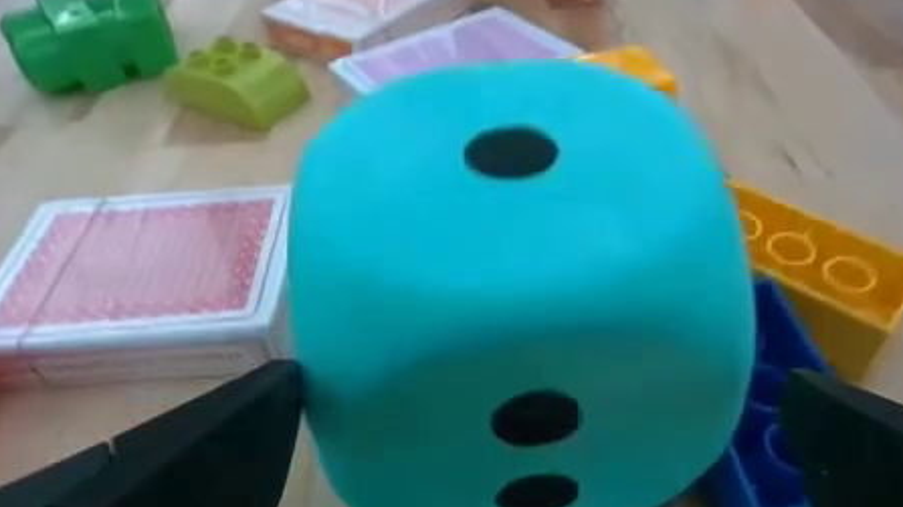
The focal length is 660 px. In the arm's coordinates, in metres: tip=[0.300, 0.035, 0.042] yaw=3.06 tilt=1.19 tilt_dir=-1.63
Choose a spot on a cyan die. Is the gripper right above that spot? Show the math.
Cyan die: at (512, 297)
Where the gripper would land: (547, 393)
Offset right in the picture ≈ -0.005 m
Offset up in the picture ≈ -0.001 m
Picture right, in the arm's axes = (cos(yaw), sin(yaw)) = (cos(3.06), sin(3.06)) = (-0.997, 0.082)
Picture up, in the arm's axes = (-sin(yaw), cos(yaw)) = (-0.082, -0.997)
Move = offset right · picture right + offset up · picture up = -0.005 · (-0.997, 0.082) + (-0.001) · (-0.082, -0.997) = (0.005, 0.001) m
Goal = tip + move = (0.300, 0.035) + (0.005, 0.001) = (0.305, 0.036) m
Length of the move = √(0.005² + 0.001²) = 0.005 m
Lined up (within 0.02 m)? 0.005 < 0.02, so yes
